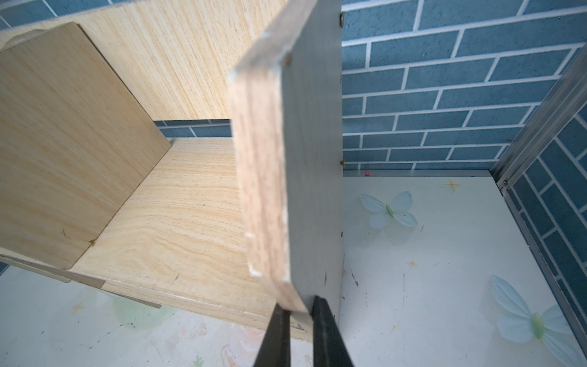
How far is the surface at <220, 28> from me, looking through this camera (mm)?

145 millimeters

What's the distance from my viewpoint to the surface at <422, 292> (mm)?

336 millimeters

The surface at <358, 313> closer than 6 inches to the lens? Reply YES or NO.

NO

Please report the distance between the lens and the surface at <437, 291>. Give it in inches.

13.1 inches

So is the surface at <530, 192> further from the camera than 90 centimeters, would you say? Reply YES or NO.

NO

